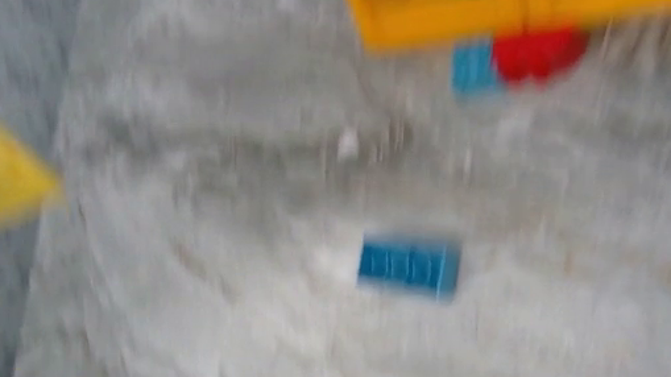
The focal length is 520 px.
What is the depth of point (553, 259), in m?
0.301
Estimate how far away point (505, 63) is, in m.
0.309
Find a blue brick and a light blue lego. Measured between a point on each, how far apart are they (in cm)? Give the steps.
Blue brick: pixel (409, 264), depth ≈ 33.1 cm
Light blue lego: pixel (473, 71), depth ≈ 32.9 cm
Offset across the image ≈ 13.0 cm
Depth offset = 33.1 - 32.9 = 0.2 cm
Total distance = √(offset across the image² + depth offset²) = √(13.0² + 0.2²) = 13.0 cm
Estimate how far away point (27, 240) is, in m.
0.723
